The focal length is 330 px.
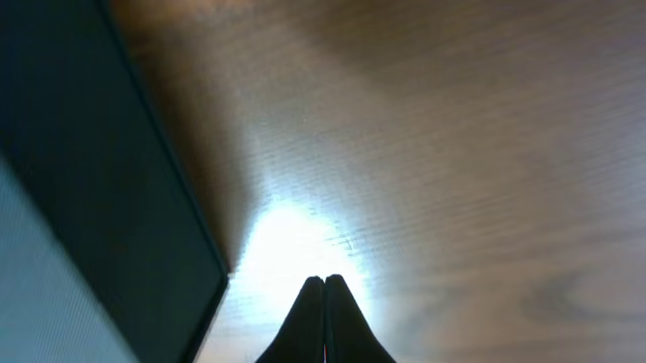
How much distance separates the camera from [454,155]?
16.7cm

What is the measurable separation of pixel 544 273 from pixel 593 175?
62mm

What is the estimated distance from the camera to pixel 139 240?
12.9cm

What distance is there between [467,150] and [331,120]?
71mm

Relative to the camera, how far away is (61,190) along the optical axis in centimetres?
10.1

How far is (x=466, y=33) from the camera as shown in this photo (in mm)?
147

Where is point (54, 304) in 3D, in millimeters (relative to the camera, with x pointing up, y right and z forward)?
(-39, -83, 101)

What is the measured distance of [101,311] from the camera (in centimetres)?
10.5

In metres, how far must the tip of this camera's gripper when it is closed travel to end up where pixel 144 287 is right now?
0.075

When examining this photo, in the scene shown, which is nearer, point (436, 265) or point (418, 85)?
point (418, 85)

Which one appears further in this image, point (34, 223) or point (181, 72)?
point (181, 72)

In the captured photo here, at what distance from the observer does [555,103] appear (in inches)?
6.17

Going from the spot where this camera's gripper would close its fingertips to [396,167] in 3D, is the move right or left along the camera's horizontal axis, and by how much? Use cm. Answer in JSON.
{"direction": "right", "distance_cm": 4.0}

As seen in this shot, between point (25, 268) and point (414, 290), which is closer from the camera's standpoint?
point (25, 268)

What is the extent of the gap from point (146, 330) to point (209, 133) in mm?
93

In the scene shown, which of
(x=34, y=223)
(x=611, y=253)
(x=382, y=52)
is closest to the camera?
(x=34, y=223)

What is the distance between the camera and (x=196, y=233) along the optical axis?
6.77 inches

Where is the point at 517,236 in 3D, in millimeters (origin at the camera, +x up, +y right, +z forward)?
(-32, 110, 182)

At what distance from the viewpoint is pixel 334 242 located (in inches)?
7.37

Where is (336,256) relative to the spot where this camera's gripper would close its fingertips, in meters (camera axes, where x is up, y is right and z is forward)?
(-0.010, 0.010, 0.096)

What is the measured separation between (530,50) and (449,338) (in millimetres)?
172

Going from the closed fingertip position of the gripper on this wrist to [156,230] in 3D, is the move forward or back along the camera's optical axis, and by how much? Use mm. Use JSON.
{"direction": "forward", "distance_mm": 47}

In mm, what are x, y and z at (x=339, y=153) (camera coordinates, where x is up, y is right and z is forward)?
(13, 10, 169)

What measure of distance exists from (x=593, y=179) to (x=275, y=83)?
17.1 cm

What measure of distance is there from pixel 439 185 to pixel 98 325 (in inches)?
6.22

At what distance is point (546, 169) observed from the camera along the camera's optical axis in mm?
168

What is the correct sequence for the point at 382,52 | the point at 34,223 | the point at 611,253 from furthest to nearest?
1. the point at 611,253
2. the point at 382,52
3. the point at 34,223
